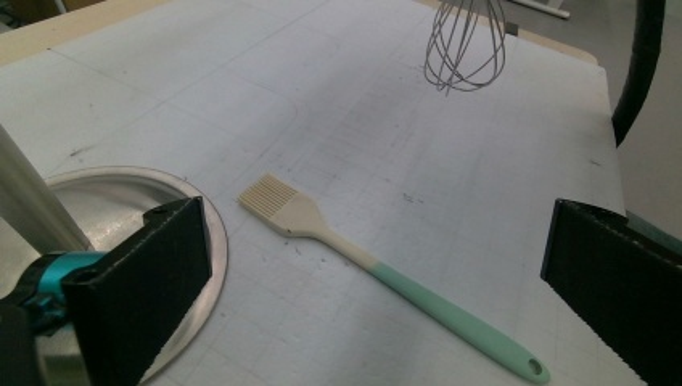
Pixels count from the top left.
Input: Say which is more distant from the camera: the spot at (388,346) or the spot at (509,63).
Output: Of the spot at (388,346) and the spot at (509,63), the one sitting further away is the spot at (509,63).
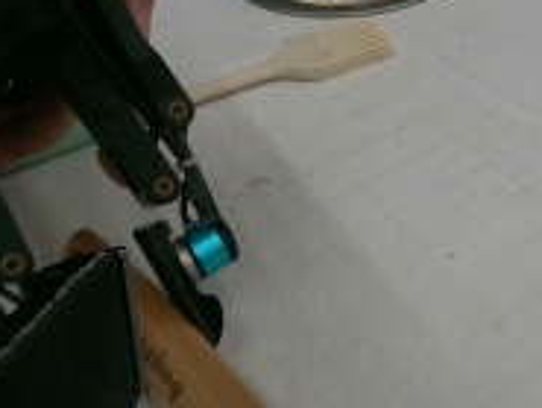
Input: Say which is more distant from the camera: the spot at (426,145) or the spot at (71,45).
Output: Of the spot at (426,145) and the spot at (71,45), the one sitting further away is the spot at (426,145).
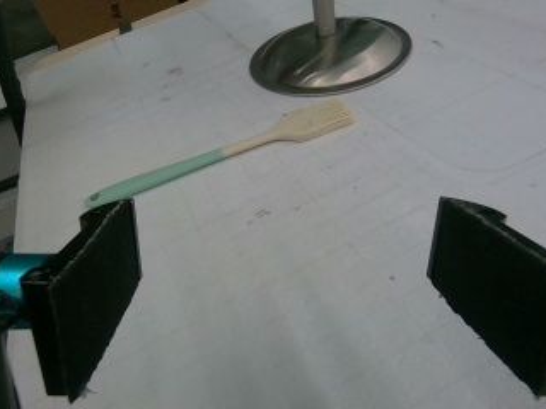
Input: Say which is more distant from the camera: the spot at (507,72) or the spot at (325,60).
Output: Of the spot at (507,72) and the spot at (325,60), the one sitting further away is the spot at (325,60).
